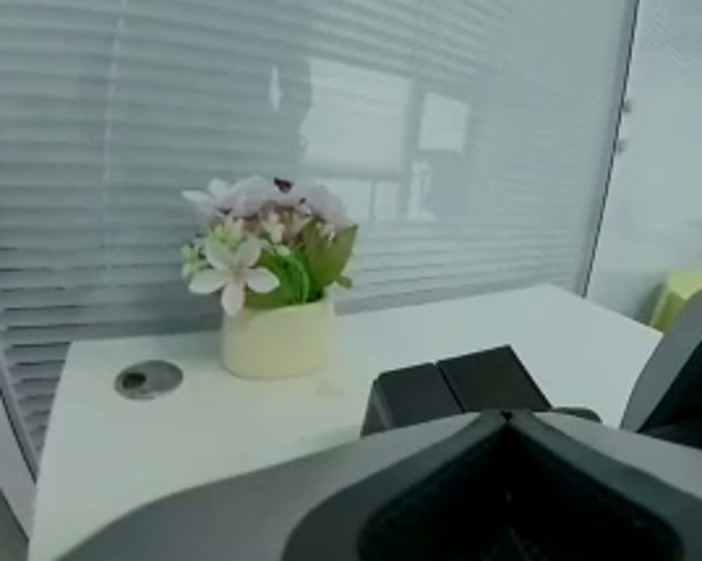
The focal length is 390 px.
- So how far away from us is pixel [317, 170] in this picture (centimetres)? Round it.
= 52
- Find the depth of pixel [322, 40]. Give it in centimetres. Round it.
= 46
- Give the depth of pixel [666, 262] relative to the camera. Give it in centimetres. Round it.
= 98
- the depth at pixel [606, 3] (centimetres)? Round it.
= 56
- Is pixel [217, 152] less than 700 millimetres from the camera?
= Yes
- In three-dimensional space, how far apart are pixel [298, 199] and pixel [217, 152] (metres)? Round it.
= 0.13
